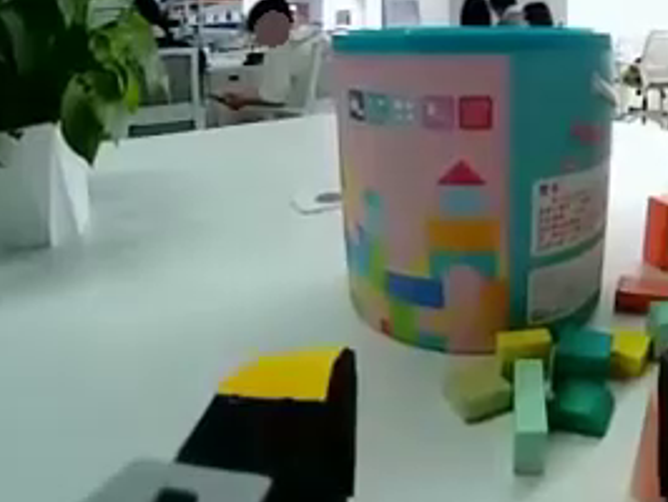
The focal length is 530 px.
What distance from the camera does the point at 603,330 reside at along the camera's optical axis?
334mm

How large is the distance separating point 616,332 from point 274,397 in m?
0.27

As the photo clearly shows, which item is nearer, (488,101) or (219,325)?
(488,101)

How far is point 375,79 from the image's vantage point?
29.4cm

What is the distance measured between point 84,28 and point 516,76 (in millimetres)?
450

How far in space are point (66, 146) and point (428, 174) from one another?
43.1 cm

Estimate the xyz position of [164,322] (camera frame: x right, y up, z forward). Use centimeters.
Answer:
(-13.5, -6.0, 40.2)

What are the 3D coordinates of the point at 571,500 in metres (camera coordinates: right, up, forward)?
(0.098, -0.123, 0.211)

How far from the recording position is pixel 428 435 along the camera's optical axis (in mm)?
272

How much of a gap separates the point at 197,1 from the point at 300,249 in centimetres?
637.5

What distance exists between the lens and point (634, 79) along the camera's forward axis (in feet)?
12.68

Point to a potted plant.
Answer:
(16,99)

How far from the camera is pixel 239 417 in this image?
9.0 centimetres

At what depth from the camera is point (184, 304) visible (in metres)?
0.43

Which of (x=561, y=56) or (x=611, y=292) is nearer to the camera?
(x=561, y=56)

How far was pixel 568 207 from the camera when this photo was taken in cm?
29.2

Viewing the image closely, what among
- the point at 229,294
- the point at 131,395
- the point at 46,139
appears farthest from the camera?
the point at 46,139

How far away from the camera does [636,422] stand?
24.6 cm
